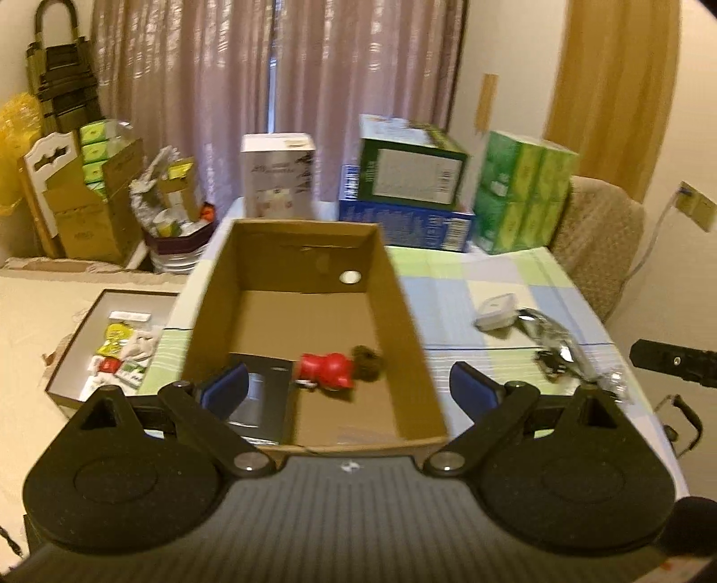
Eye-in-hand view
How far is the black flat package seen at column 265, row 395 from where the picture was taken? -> Looks like 12.9 inches.
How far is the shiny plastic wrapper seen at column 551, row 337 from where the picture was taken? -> Looks like 18.1 inches.
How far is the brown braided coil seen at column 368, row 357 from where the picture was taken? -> Looks like 16.2 inches.
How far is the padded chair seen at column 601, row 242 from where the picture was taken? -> Looks like 32.1 inches.
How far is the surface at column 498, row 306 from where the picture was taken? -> Looks like 19.5 inches.
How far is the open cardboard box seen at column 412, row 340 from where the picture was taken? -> Looks like 12.7 inches.
